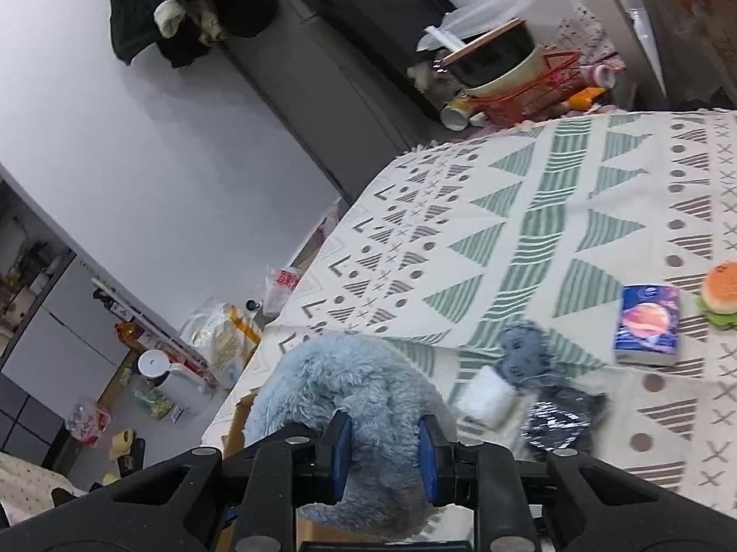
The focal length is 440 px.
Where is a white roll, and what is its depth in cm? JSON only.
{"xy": [487, 400], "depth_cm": 33.5}
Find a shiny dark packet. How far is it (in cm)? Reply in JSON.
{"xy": [560, 426], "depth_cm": 28.6}
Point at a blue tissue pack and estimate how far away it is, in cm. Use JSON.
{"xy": [647, 324], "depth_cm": 28.8}
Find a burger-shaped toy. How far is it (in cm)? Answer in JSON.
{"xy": [731, 296], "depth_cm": 25.2}
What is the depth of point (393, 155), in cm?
149.7
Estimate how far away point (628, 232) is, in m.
0.372
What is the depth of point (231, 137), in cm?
145.7
